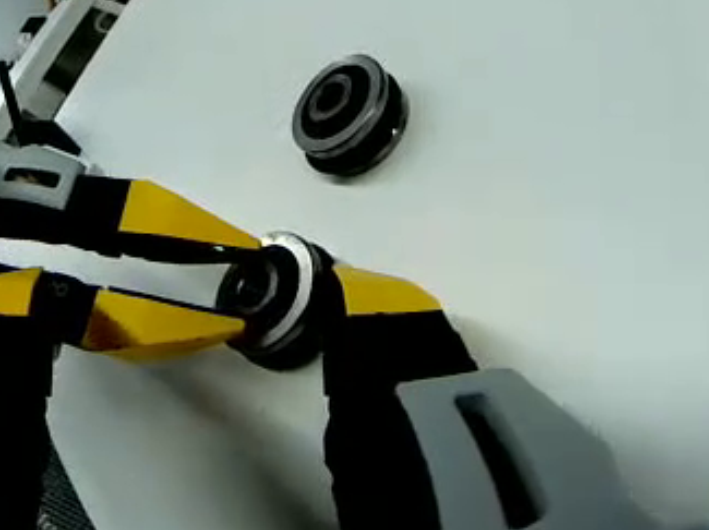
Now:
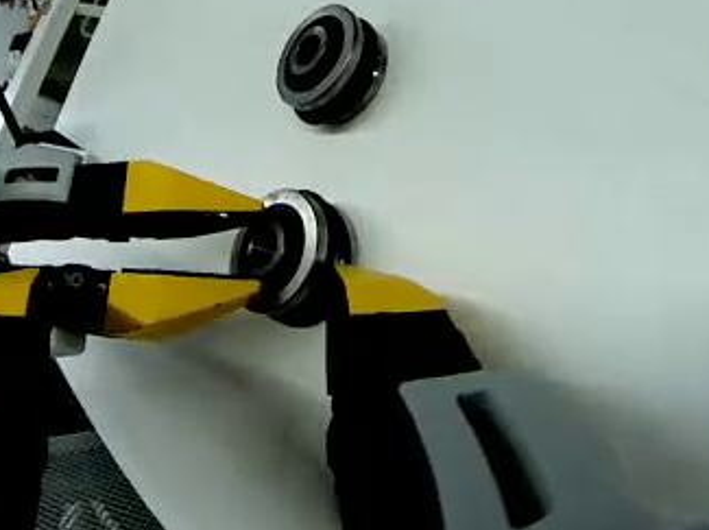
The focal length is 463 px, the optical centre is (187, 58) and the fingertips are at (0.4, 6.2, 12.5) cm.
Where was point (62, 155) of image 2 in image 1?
[65, 162]
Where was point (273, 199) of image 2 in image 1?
[271, 239]
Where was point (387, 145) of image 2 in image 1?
[396, 200]
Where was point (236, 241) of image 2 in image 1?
[226, 276]
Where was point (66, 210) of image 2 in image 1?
[61, 217]
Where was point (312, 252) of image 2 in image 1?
[305, 300]
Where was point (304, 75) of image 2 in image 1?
[322, 122]
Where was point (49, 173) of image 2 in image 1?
[50, 177]
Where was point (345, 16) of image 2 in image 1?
[373, 69]
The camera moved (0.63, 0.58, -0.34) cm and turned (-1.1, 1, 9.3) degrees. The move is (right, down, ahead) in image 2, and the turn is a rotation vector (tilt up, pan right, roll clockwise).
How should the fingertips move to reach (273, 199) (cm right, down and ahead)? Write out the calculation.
In image 1: (271, 239)
Lens distortion: too large to triangulate
Depth ~ 14.4 cm
Right of the camera ~ 2.8 cm
Down from the camera ~ 4.6 cm
Offset = (right, down, depth) - fingertips = (2.8, 4.6, 14.4) - (0.4, 6.2, 12.5) = (2.4, -1.6, 1.9) cm
If I closed now, would that point be between the fingertips? no
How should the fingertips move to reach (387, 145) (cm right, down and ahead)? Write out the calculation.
In image 1: (396, 200)
Lens distortion: too large to triangulate
Depth ~ 13.8 cm
Right of the camera ~ 6.4 cm
Down from the camera ~ 2.8 cm
Offset = (right, down, depth) - fingertips = (6.4, 2.8, 13.8) - (0.4, 6.2, 12.5) = (6.0, -3.4, 1.3) cm
If I closed now, would that point be between the fingertips? no
